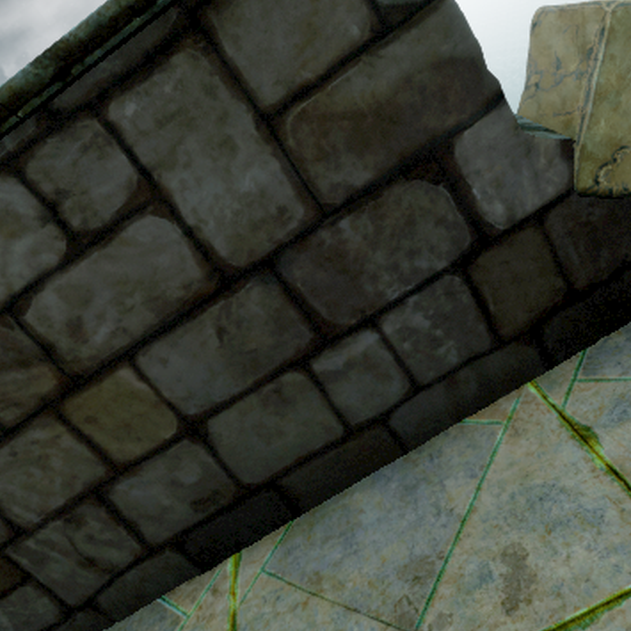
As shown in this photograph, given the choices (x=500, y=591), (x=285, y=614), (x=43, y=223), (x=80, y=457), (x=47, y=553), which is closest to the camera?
(x=500, y=591)

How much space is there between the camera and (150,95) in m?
1.47

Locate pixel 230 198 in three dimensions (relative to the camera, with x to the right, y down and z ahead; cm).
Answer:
(-25, -34, 160)

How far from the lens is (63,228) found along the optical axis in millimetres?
1572

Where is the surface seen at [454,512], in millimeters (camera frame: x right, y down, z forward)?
(393, 564, 1684)

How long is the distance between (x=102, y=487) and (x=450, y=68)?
171 centimetres

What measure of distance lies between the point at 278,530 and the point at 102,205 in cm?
127

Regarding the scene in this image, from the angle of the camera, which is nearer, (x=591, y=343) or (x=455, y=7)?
(x=455, y=7)

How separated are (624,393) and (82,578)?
1909 millimetres

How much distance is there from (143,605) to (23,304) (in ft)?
4.04

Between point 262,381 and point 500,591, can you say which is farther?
point 262,381

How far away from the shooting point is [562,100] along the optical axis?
1.75m

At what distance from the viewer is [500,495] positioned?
64.7 inches

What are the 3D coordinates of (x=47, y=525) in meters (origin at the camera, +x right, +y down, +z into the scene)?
(-0.94, 0.72, 1.95)

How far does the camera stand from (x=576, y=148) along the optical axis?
5.47 feet

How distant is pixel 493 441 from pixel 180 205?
1.19 meters

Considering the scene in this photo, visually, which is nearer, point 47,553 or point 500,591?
point 500,591

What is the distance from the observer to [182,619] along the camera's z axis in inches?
77.3

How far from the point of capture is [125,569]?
2.06 metres

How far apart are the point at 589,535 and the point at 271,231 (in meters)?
1.12

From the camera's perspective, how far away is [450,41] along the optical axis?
1.52 m

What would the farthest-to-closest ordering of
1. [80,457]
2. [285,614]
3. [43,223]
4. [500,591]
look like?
[80,457] → [285,614] → [43,223] → [500,591]

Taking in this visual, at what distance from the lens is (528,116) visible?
1982 millimetres
